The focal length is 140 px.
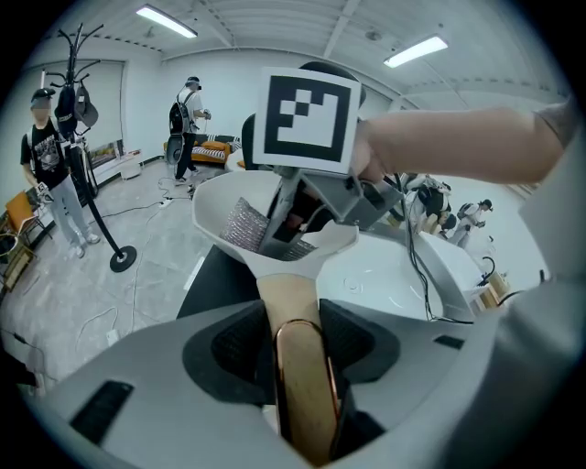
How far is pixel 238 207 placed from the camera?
0.512 feet

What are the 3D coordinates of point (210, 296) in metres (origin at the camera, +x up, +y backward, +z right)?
(-0.099, -0.187, -0.130)

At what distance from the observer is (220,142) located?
7.930ft

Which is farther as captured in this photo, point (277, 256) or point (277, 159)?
point (277, 256)

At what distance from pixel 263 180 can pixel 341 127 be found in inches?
12.31

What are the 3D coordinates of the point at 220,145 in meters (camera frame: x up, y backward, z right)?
(1.805, -2.338, -1.475)

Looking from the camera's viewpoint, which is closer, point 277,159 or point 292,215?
point 277,159

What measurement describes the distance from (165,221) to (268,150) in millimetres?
1801

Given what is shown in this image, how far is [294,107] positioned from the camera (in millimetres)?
66

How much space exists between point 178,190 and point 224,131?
195.7 centimetres

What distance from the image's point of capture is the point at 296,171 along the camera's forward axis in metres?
0.09

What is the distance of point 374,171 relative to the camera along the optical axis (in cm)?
11.6

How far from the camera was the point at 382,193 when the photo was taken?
0.441ft

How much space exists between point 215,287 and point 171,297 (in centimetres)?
100.8

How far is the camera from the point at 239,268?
23.2 cm

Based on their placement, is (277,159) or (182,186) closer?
(277,159)

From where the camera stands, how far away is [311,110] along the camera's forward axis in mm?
66
